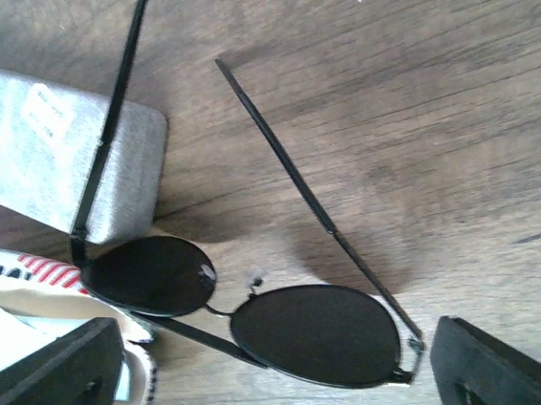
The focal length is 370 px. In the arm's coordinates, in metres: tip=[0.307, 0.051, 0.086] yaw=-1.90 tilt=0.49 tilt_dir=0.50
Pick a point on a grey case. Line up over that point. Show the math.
Grey case: at (34, 129)
Where the gripper would land: (339, 265)
Error right in the picture ≈ -0.137 m
Error up in the picture ≈ 0.060 m
Picture right, in the arm's axes = (cos(yaw), sin(yaw)) = (cos(-1.90), sin(-1.90)) = (-0.323, -0.946)
Picture up, in the arm's axes = (-sin(yaw), cos(yaw)) = (0.946, -0.323)
Move = error right · picture right + error up · picture up = -0.137 · (-0.323, -0.946) + 0.060 · (0.946, -0.323) = (0.101, 0.110) m
Target = tip + move = (0.307, 0.051) + (0.101, 0.110) = (0.408, 0.161) m
Length of the move = √(0.101² + 0.110²) = 0.149 m
Lined up before moving (within 0.02 m)? 0.149 ≥ 0.02, so no
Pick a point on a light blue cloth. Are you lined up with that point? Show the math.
Light blue cloth: at (2, 338)
Where the gripper would land: (339, 265)
Error right in the picture ≈ -0.197 m
Error up in the picture ≈ -0.060 m
Picture right, in the arm's axes = (cos(yaw), sin(yaw)) = (cos(-1.90), sin(-1.90)) = (-0.323, -0.946)
Picture up, in the arm's axes = (-sin(yaw), cos(yaw)) = (0.946, -0.323)
Move = error right · picture right + error up · picture up = -0.197 · (-0.323, -0.946) + (-0.060) · (0.946, -0.323) = (0.007, 0.206) m
Target = tip + move = (0.307, 0.051) + (0.007, 0.206) = (0.314, 0.257) m
Length of the move = √(0.007² + 0.206²) = 0.206 m
Lined up (within 0.02 m)? 0.206 ≥ 0.02, so no
